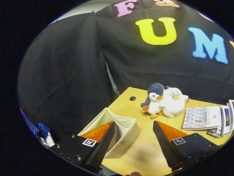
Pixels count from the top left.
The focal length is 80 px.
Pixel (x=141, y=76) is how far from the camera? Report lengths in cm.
74.4 cm
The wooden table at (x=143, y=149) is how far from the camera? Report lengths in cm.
28.2 cm
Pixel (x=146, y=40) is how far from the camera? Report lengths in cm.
51.2 cm
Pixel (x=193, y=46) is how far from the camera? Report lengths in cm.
28.3 cm
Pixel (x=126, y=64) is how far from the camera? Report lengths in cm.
79.2 cm
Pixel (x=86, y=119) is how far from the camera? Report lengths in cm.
101.9 cm
